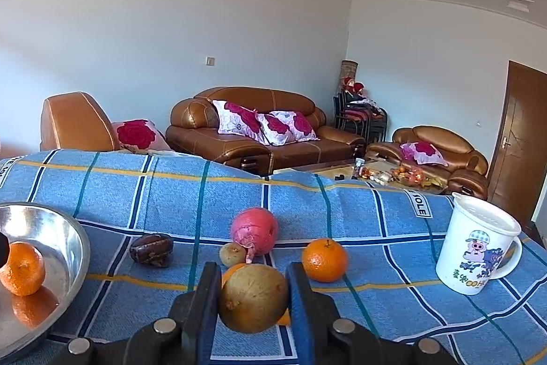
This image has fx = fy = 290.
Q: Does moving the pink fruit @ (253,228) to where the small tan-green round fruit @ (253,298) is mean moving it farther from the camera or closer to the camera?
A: closer
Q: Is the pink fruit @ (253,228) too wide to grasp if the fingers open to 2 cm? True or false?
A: true
